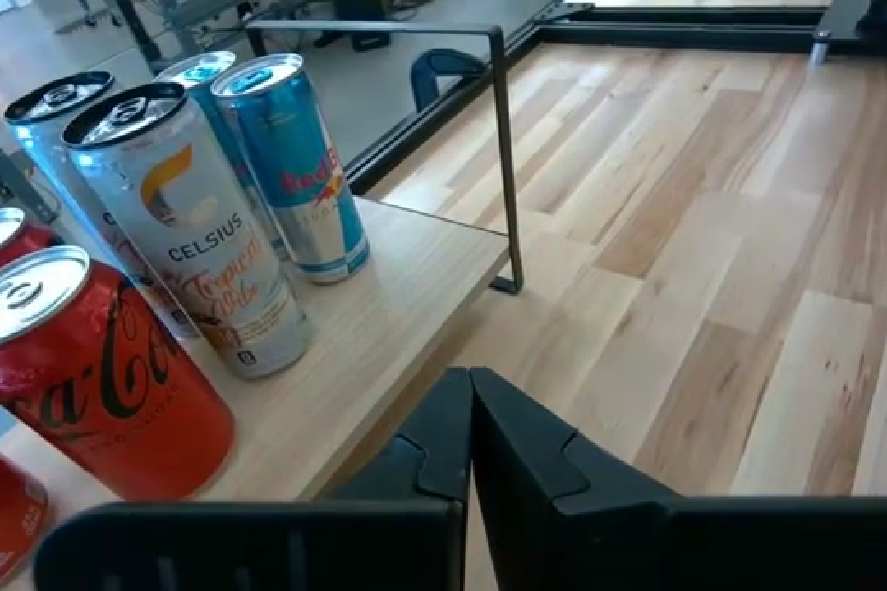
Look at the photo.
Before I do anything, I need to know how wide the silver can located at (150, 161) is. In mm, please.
approximately 51 millimetres
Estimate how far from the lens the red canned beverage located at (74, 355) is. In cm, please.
approximately 19.4 centimetres
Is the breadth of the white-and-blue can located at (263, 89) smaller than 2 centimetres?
no
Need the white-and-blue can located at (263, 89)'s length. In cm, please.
approximately 13.7 centimetres
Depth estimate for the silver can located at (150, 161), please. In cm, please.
approximately 21.2 centimetres
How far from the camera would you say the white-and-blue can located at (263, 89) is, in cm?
approximately 27.2 centimetres
